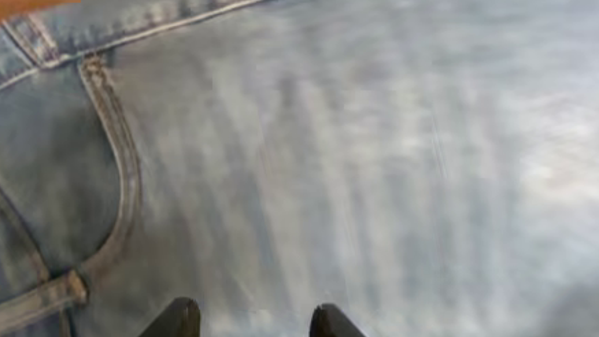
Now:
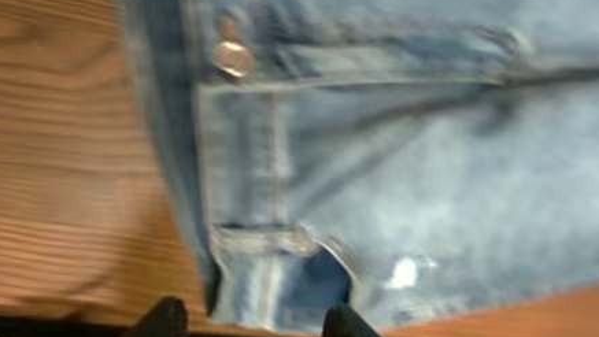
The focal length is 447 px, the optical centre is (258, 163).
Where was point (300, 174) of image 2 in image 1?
out of view
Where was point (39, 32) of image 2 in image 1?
out of view
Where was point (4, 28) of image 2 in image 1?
out of view
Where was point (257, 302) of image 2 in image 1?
out of view
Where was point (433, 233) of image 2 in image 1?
out of view
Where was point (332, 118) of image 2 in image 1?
out of view
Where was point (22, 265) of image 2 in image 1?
out of view
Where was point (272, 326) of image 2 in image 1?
out of view
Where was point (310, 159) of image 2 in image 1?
out of view
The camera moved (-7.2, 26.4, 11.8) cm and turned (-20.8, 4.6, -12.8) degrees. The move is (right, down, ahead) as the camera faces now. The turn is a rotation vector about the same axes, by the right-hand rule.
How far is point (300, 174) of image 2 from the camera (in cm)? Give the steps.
In image 1: out of view, so can't triangulate
Depth by eye ≈ 27.0 cm
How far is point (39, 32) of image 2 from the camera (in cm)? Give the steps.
In image 1: out of view, so can't triangulate
Depth by eye ≈ 22.2 cm
